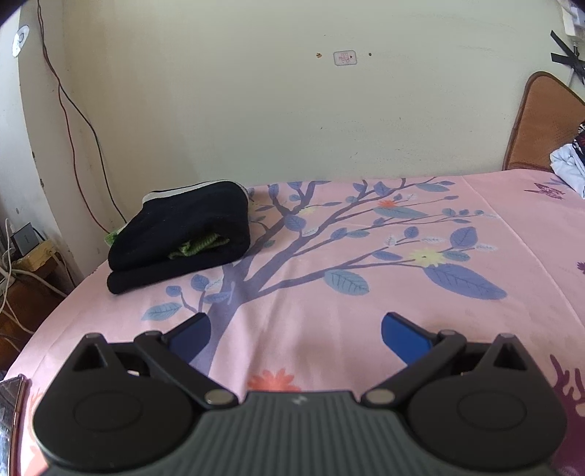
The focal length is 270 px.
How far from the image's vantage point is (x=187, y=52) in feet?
1.132

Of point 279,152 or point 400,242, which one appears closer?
point 400,242

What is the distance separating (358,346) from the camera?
0.531ft

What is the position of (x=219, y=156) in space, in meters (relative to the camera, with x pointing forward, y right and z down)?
(0.446, -0.141, -0.168)

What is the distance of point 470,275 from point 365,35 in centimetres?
36.7

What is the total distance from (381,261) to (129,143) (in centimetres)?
51.9

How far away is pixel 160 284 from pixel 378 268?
22.6 cm

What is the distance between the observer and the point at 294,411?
5.3cm

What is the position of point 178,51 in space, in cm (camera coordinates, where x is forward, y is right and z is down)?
(34.3, -21.0, -34.7)

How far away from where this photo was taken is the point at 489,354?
0.071 m

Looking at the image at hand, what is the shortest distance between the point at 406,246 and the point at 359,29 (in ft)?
1.098

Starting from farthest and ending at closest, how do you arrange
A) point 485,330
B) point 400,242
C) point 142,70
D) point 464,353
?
point 142,70, point 400,242, point 485,330, point 464,353

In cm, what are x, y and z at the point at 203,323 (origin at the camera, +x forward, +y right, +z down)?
(12.5, -4.7, 3.5)

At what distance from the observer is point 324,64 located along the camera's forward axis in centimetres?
34.4

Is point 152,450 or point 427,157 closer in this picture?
point 152,450

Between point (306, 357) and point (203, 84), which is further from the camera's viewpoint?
point (203, 84)

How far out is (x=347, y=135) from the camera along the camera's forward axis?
401mm

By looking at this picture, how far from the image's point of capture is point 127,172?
477 mm

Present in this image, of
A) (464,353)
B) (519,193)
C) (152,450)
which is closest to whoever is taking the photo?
(152,450)

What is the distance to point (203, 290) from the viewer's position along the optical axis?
24.8 centimetres

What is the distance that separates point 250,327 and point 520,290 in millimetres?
211

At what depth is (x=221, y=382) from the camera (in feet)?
0.505

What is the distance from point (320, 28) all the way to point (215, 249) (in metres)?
0.359
